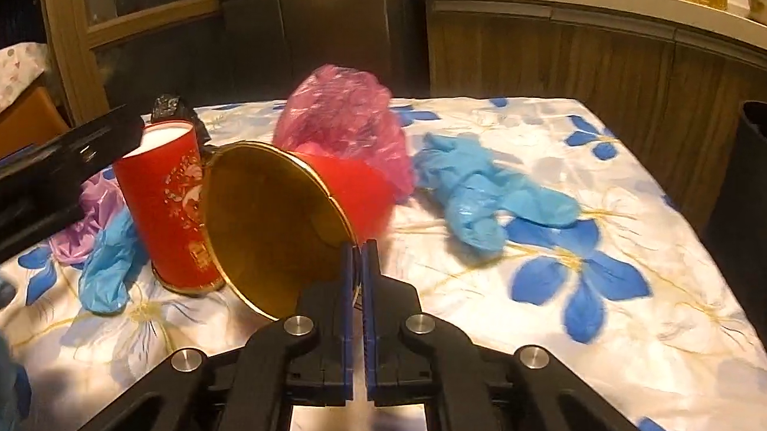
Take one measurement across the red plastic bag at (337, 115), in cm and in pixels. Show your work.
Real size: about 9.1 cm
Edges: (291, 95), (406, 147)
Size in pixels = sqrt((406 - 291)^2 + (147 - 95)^2) = 126 px
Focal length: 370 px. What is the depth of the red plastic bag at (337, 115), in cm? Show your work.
Depth = focal length * real size / size in pixels = 370 * 9.1 / 126 = 26.7 cm
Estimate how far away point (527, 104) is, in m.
0.439
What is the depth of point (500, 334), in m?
0.148
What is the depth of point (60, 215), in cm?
6.8
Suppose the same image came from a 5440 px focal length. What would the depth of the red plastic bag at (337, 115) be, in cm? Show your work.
Depth = focal length * real size / size in pixels = 5440 * 9.1 / 126 = 392.9 cm
